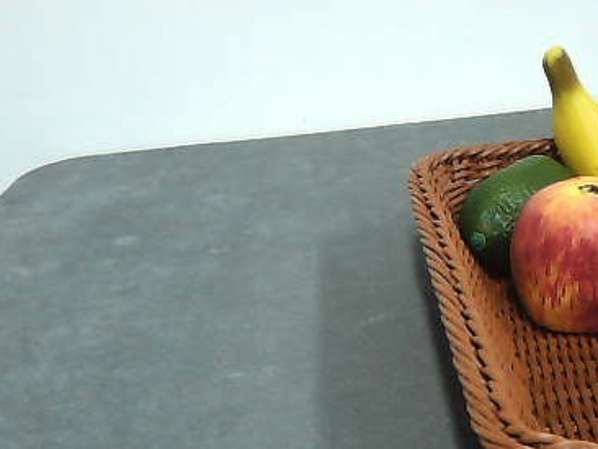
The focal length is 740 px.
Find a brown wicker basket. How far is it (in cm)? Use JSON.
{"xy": [553, 397], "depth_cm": 32.1}
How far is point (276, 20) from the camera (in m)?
0.651
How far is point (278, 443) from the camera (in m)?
0.327
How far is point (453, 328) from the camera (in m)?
0.279
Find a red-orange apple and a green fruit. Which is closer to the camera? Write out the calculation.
Red-orange apple: pixel (589, 234), depth ≈ 32.2 cm
Green fruit: pixel (494, 201), depth ≈ 38.9 cm
Comparison: 32.2 < 38.9
Answer: red-orange apple
